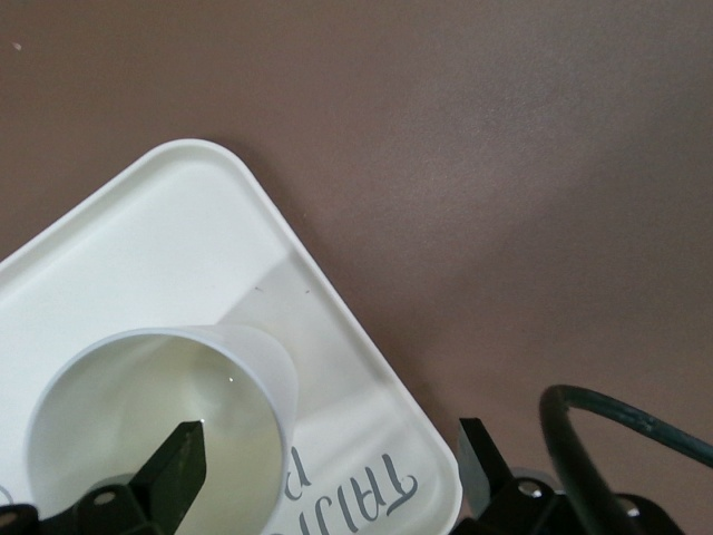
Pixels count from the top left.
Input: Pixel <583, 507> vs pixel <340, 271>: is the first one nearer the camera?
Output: yes
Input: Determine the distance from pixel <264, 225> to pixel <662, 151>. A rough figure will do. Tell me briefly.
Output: approx 192 mm
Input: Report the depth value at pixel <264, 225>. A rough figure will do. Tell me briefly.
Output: It's roughly 204 mm from the lens.
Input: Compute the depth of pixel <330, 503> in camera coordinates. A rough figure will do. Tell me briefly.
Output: It's about 205 mm away.
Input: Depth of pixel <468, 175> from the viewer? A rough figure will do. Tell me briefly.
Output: Approximately 205 mm.
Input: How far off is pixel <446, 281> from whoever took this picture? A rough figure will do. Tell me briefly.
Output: Maybe 206 mm.
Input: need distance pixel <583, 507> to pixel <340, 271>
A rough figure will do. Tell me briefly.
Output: The distance is about 138 mm.
